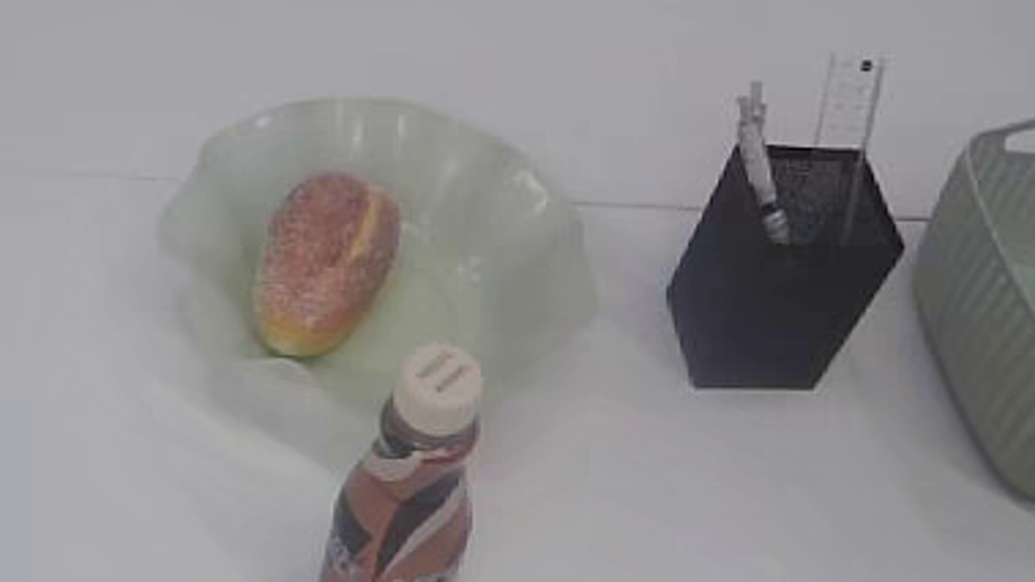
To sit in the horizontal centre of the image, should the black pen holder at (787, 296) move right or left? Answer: left
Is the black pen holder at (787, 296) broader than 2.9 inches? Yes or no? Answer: yes
